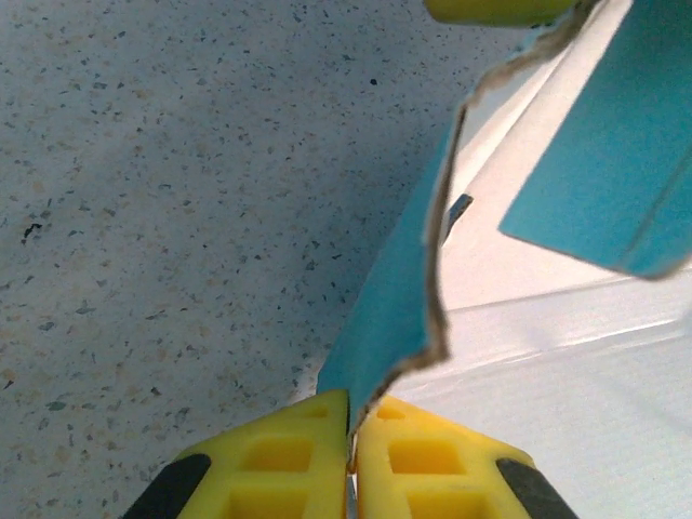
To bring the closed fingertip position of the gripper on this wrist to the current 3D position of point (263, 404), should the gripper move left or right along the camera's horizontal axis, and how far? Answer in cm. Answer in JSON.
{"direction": "left", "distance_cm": 3.1}

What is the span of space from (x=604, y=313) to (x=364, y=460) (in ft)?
0.560

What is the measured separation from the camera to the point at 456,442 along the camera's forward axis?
0.067m

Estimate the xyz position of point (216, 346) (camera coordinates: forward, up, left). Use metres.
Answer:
(0.152, -0.032, 0.047)

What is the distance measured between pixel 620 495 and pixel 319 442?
0.166 metres

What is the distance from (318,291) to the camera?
169 millimetres

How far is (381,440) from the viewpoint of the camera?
0.068 m

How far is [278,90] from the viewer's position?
19.2 centimetres

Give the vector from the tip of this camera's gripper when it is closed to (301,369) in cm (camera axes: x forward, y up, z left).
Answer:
(6.4, -0.7, 1.8)

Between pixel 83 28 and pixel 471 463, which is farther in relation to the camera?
pixel 83 28

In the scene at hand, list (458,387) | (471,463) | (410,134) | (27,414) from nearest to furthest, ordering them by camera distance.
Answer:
(471,463), (27,414), (458,387), (410,134)

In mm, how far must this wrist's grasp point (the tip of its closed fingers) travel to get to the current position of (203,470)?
40

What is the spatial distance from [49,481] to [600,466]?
19.8cm

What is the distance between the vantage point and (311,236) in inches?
6.89

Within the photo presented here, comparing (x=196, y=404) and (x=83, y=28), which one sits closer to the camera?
(x=196, y=404)

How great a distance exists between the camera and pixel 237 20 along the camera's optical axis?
7.83 inches

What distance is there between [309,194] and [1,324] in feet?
0.387

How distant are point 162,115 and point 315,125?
6.5 centimetres

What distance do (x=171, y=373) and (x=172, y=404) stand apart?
10 mm

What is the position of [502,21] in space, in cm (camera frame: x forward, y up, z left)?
(8.6, 4.9, -3.2)

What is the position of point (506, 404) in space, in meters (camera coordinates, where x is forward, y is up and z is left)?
(0.165, -0.058, -0.063)

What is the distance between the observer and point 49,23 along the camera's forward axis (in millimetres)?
173

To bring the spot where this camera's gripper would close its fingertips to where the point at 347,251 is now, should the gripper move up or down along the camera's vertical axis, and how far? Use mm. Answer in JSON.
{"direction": "up", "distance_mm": 37}

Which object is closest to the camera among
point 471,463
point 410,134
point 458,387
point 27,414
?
point 471,463

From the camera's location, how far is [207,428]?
143mm

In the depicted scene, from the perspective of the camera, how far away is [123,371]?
142 mm

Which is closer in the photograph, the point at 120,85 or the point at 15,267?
the point at 15,267
